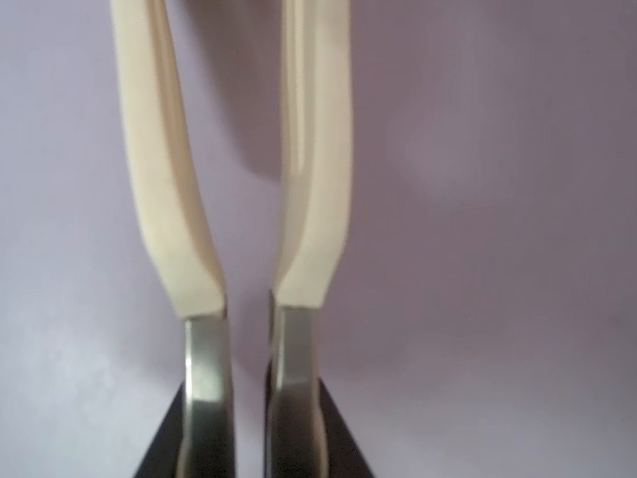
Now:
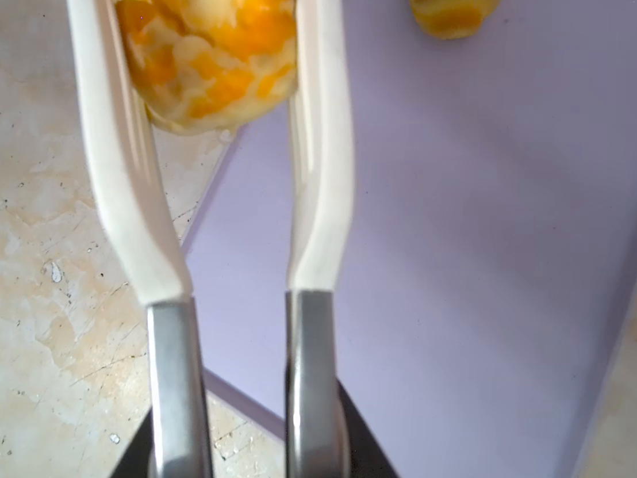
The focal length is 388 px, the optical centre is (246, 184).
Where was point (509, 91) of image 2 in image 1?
[560, 4]
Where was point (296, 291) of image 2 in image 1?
moved
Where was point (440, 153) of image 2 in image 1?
[404, 174]
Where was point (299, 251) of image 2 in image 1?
moved
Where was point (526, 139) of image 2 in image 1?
[584, 128]
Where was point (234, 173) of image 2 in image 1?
out of view
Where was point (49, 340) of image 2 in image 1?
out of view
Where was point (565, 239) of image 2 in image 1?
[635, 343]
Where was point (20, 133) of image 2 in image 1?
out of view
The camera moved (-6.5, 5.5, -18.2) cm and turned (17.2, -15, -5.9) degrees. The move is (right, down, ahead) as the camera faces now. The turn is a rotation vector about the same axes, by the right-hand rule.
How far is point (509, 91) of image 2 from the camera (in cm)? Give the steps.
In image 1: (560, 4)
Lens distortion: small, but non-square pixels can throw off triangulation
Estimated depth ≈ 27.5 cm
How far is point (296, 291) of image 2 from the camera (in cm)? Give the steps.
In image 1: it moved, so can't triangulate
Estimated depth ≈ 6.8 cm
